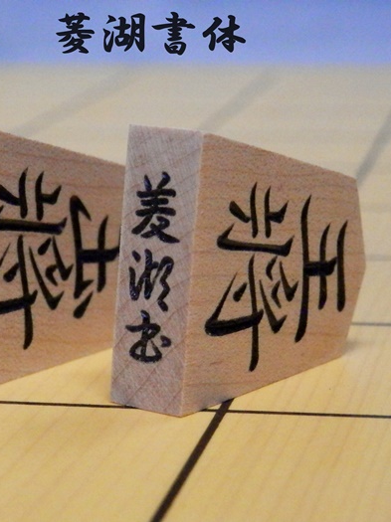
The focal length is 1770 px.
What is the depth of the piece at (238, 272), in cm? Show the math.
Edge pixels: (185, 130), (185, 416)
True size ≈ 3.1 cm
Size in the image = 416 − 130 = 286 px
Distance = focal length × true size / size in the image = 1770 × 3.1 / 286 = 19.2 cm
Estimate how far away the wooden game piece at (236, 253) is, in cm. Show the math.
Edge pixels: (185, 130), (185, 416)
True size ≈ 3.1 cm
Size in the image = 416 − 130 = 286 px
Distance = focal length × true size / size in the image = 1770 × 3.1 / 286 = 19.2 cm
